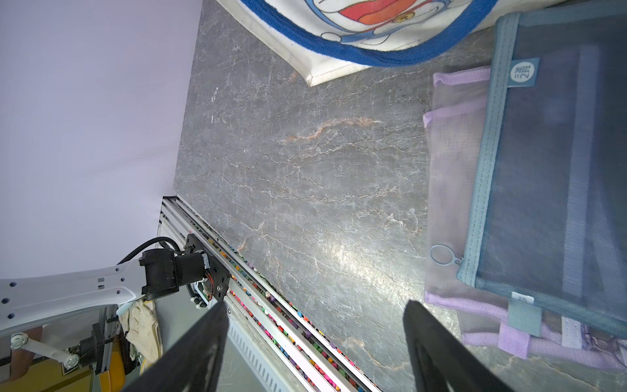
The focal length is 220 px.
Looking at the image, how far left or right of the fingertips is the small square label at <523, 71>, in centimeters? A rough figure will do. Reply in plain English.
Compared with the fingertips, the small square label at <523, 71> sits off to the side by 18 cm to the right.
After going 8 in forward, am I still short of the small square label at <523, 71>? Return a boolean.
false
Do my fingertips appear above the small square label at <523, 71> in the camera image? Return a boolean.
False.
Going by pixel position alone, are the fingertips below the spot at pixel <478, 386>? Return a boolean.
False.
